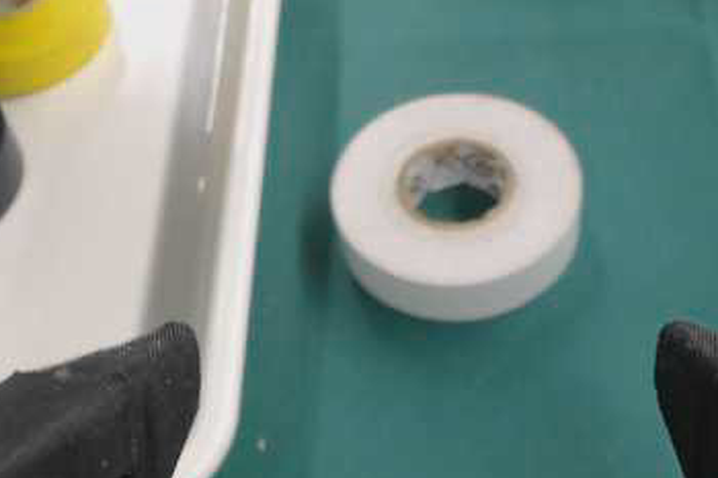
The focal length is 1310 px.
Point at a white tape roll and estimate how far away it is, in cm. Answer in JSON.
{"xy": [479, 267], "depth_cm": 37.7}
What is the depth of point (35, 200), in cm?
42.6
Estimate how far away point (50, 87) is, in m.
0.454
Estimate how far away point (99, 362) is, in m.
0.142
